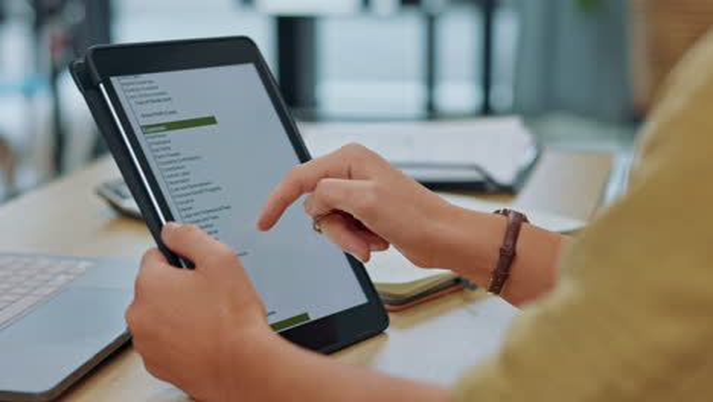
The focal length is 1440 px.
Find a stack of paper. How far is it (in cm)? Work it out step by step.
Pixel: (438, 148)
Edges: (303, 136), (535, 154)
Span in pixels = sqrt((535 - 303)^2 + (154 - 136)^2) = 233 px
Actual span: about 25.1 cm
Depth = focal length * actual span / span in pixels = 1440 * 25.1 / 233 = 155.1 cm
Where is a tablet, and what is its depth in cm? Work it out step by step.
Pixel: (227, 174)
Edges: (124, 46), (358, 338)
Span in pixels = sqrt((358 - 124)^2 + (338 - 46)^2) = 374 px
Actual span: about 26.5 cm
Depth = focal length * actual span / span in pixels = 1440 * 26.5 / 374 = 102.0 cm
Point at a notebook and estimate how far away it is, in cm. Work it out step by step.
Pixel: (439, 282)
Edges: (377, 288), (582, 221)
Span in pixels = sqrt((582 - 377)^2 + (288 - 221)^2) = 216 px
Actual span: about 16.5 cm
Depth = focal length * actual span / span in pixels = 1440 * 16.5 / 216 = 110.0 cm
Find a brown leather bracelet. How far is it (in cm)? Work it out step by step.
Pixel: (506, 250)
Edges: (495, 293), (515, 210)
Span in pixels = sqrt((515 - 495)^2 + (293 - 210)^2) = 85 px
Actual span: about 6.0 cm
Depth = focal length * actual span / span in pixels = 1440 * 6.0 / 85 = 101.6 cm
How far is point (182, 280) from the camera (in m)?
0.897
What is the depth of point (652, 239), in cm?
72.3
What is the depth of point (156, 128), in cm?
99.7
